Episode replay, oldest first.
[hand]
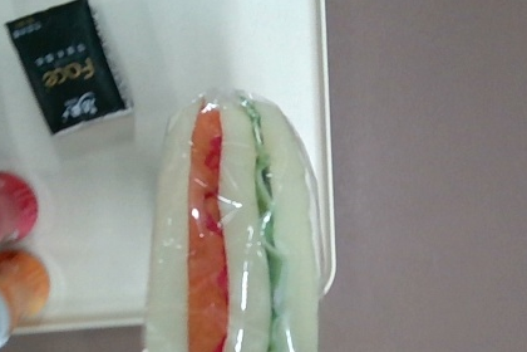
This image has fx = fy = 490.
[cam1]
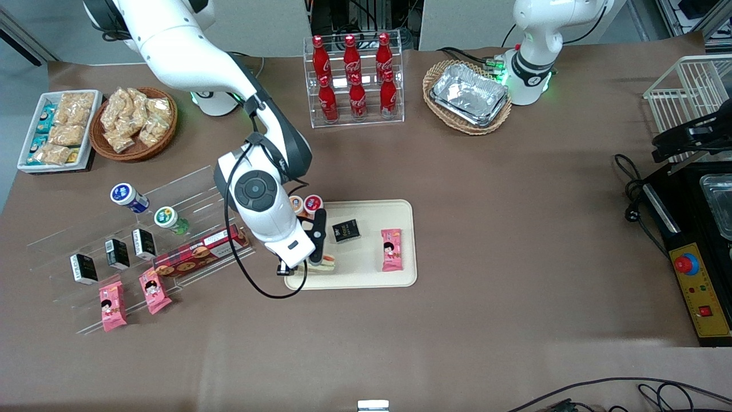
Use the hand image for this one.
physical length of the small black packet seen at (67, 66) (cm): 7.1
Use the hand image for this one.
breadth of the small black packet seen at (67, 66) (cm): 5.0
